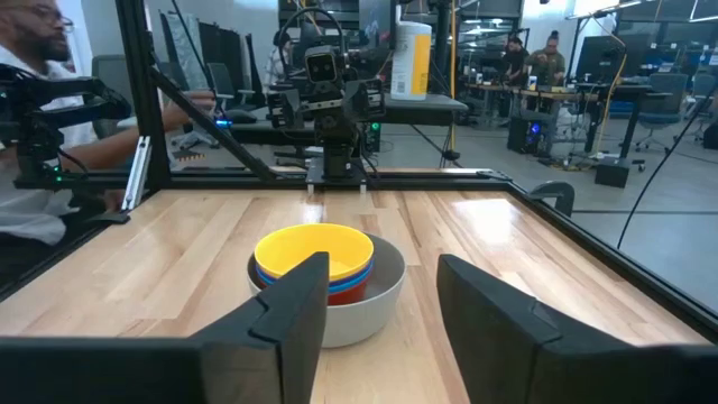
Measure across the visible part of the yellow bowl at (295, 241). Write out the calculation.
Physical size: about 11.5 cm
Edge pixels: (256, 248), (371, 254)
Size in the image = sqrt((371 - 256)^2 + (254 - 248)^2) = 115 px
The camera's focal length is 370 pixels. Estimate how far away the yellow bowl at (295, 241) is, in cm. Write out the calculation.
Depth = focal length * physical size / size in the image = 370 * 11.5 / 115 = 37.0 cm
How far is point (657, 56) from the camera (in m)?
4.077
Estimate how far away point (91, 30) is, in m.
3.259
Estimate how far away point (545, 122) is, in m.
4.260
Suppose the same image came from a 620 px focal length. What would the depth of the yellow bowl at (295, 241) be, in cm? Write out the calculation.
Depth = focal length * physical size / size in the image = 620 * 11.5 / 115 = 62.0 cm
